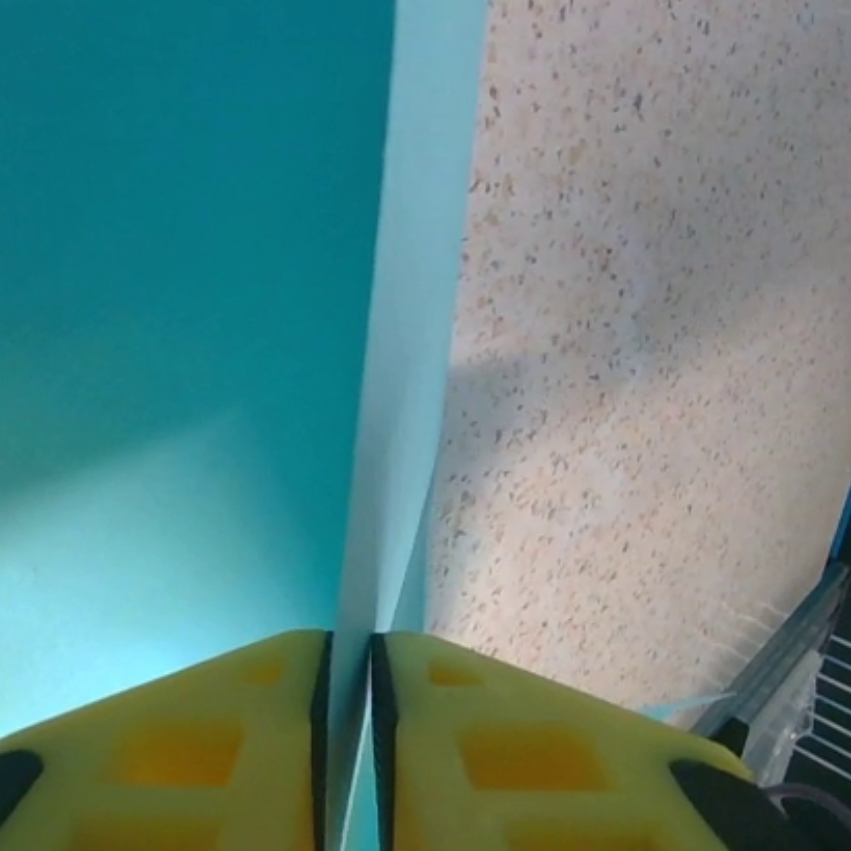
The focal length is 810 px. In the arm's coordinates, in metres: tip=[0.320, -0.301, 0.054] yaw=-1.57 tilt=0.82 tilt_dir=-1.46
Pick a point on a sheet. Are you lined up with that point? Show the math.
Sheet: at (96, 289)
Where the gripper would land if it went straight down: (156, 529)
Offset right in the picture ≈ -0.005 m
Offset up in the picture ≈ 0.038 m
Picture right, in the arm's axes = (cos(yaw), sin(yaw)) = (cos(-1.57), sin(-1.57)) = (0.001, -1.000)
Picture up, in the arm's axes = (-sin(yaw), cos(yaw)) = (1.000, 0.001)
Move = offset right × picture right + offset up × picture up = -0.005 × (0.001, -1.000) + 0.038 × (1.000, 0.001) = (0.038, 0.005) m
New position = tip + move = (0.320, -0.301) + (0.038, 0.005) = (0.358, -0.296) m
Length of the move = √(0.038² + 0.005²) = 0.038 m
Lined up (within 0.02 m)? 0.038 ≥ 0.02, so no
